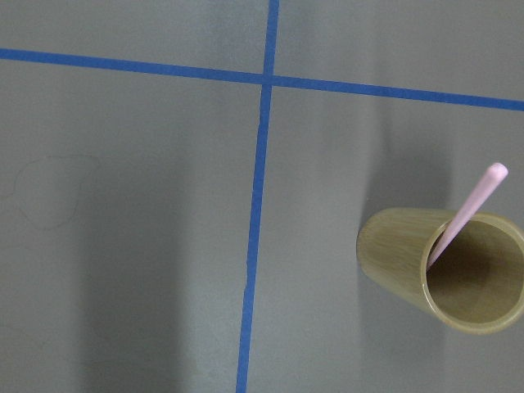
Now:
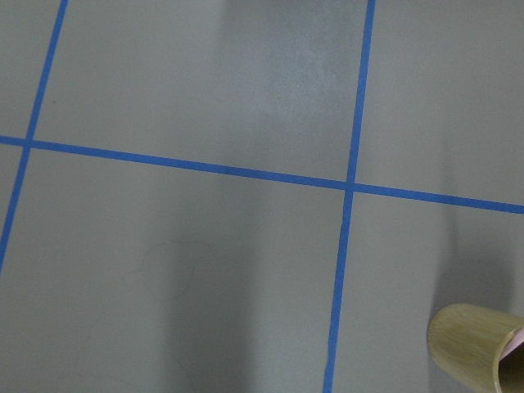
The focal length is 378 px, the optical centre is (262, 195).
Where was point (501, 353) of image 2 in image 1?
[430, 250]
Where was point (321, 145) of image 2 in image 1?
[230, 29]
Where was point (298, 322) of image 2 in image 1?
[212, 241]
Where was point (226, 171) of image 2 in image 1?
[112, 65]
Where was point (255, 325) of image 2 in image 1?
[161, 249]
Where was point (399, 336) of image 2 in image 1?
[327, 249]
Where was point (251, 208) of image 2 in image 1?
[148, 111]
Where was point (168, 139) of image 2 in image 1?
[32, 26]
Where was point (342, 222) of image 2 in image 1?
[259, 123]
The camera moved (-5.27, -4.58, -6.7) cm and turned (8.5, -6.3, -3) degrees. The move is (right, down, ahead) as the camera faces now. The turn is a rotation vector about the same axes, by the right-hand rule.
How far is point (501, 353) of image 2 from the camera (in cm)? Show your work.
Same point in image 1: (430, 250)
Lens distortion: small
Corrected for the turn = (430, 250) rotated by (-8.5, 6.3, 3) degrees = (485, 325)
Shift in y = 325 - 353 = -28 px
Pixels from centre = 325 - 195 = 130 px
Depth = (focal length * move down - pixels from centre * move ahead) / shift = (378 * (-4.58) - 130 * (-6.7)) / (-28) = (-1731.24 - (-871)) / (-28) = -860.24 / (-28) = 30.7 cm
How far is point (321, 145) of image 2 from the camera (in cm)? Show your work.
Same point in image 1: (230, 29)
Lens distortion: small
Corrected for the turn = (230, 29) rotated by (-8.5, 6.3, 3) degrees = (279, 92)
Shift in y = 92 - 145 = -53 px
Pixels from centre = 92 - 195 = -103 px
Depth = (focal length * move down - pixels from centre * move ahead) / shift = (378 * (-4.58) - (-103) * (-6.7)) / (-53) = (-1731.24 - 690.1) / (-53) = -2421.34 / (-53) = 45.7 cm
